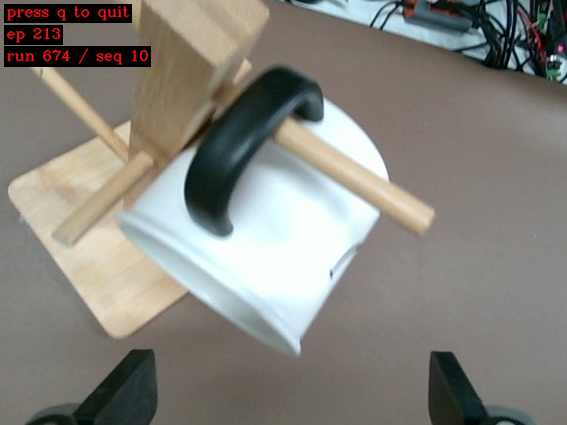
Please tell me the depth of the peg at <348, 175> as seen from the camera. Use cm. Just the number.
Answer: 14.4
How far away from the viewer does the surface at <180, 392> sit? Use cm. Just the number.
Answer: 42.6
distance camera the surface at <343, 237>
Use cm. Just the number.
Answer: 18.7
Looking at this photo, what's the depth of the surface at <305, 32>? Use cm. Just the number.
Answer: 53.3
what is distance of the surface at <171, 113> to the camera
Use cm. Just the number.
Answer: 17.0
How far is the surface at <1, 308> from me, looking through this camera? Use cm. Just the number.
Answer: 39.5
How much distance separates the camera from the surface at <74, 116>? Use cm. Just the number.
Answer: 43.9
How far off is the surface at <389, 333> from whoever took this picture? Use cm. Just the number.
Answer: 50.1
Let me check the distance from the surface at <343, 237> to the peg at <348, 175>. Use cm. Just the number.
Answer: 4.8
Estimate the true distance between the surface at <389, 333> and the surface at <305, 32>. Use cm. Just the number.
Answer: 35.4
